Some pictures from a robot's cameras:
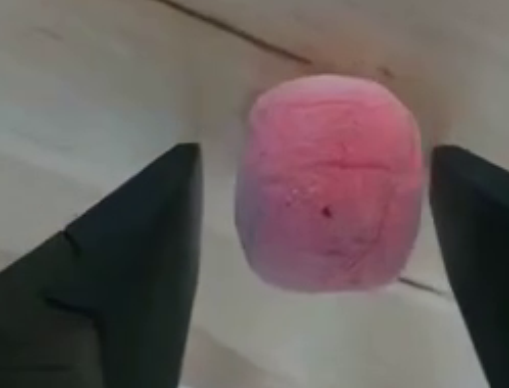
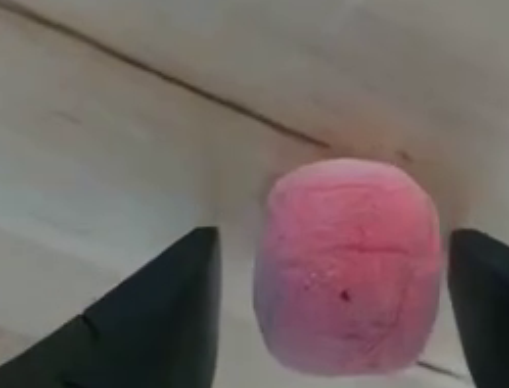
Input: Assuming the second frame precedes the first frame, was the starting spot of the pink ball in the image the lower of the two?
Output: Yes.
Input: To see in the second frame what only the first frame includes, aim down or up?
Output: Down.
